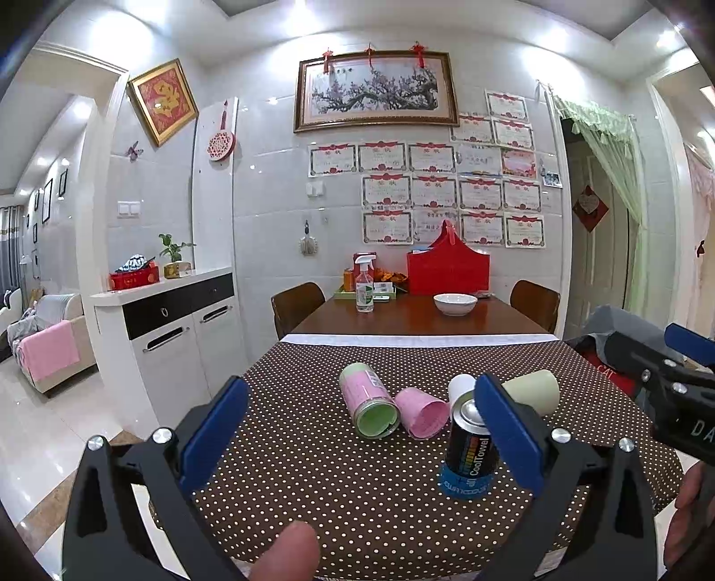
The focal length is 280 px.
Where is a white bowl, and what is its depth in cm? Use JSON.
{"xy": [455, 307], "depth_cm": 94.0}
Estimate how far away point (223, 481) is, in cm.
26.4
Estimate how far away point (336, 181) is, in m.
1.473
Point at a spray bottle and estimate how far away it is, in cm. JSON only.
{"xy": [363, 283], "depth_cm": 105.8}
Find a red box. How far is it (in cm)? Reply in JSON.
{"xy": [450, 267], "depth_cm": 130.3}
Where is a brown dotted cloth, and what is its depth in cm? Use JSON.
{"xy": [296, 461], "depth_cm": 32.1}
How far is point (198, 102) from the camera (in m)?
1.389
